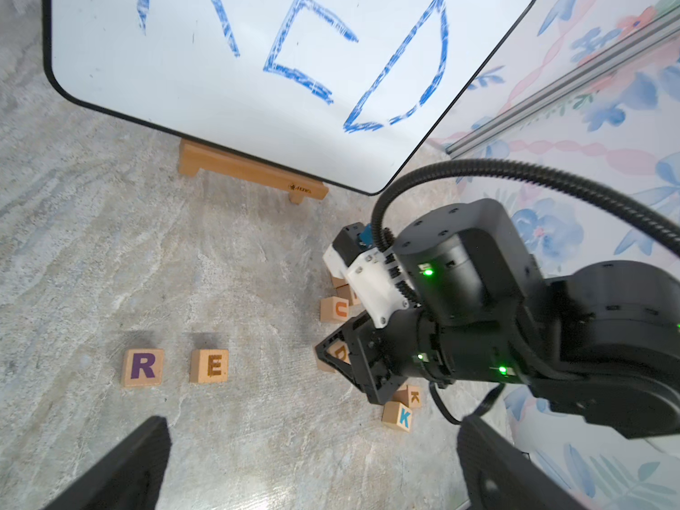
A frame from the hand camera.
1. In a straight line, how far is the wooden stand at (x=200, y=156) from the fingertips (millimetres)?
300 millimetres
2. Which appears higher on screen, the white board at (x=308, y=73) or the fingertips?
the white board at (x=308, y=73)
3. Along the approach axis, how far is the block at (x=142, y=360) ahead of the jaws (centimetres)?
13.8 centimetres
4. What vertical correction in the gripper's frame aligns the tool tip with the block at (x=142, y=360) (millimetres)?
down: 111 millimetres
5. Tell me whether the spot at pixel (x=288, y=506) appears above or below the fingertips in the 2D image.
below
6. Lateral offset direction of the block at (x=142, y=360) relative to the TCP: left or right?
left
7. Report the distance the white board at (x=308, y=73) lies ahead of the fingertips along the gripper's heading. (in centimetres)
30.1 centimetres
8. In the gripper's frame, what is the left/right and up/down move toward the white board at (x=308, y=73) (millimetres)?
left: 7 millimetres and up: 103 millimetres
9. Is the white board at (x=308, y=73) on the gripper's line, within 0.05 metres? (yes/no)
no
